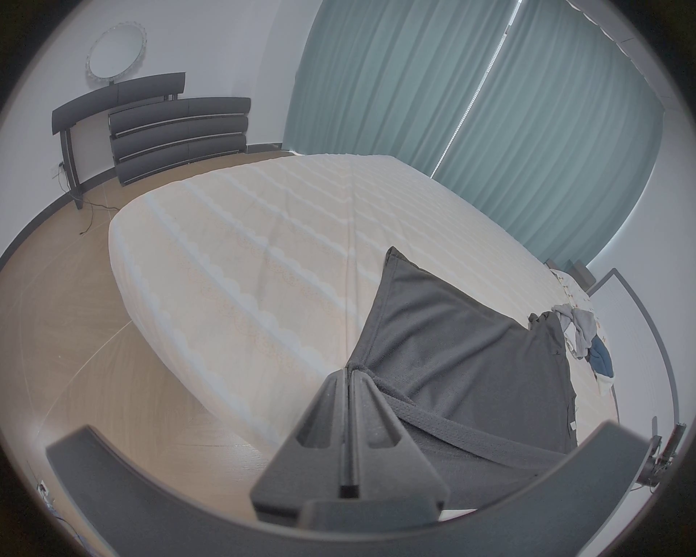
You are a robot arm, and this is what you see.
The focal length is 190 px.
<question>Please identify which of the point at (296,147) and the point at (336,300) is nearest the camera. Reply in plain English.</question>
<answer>Closer: the point at (336,300)</answer>
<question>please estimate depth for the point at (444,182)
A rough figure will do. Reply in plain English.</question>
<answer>Roughly 1329 mm from the viewpoint.</answer>
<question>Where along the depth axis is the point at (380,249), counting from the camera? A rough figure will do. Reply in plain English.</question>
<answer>322 mm, roughly.</answer>
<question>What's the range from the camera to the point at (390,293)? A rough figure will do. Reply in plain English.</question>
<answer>It's roughly 249 mm from the lens.</answer>
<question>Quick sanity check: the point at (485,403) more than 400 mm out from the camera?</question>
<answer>no</answer>
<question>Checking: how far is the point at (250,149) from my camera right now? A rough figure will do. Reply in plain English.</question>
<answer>1663 mm, roughly.</answer>
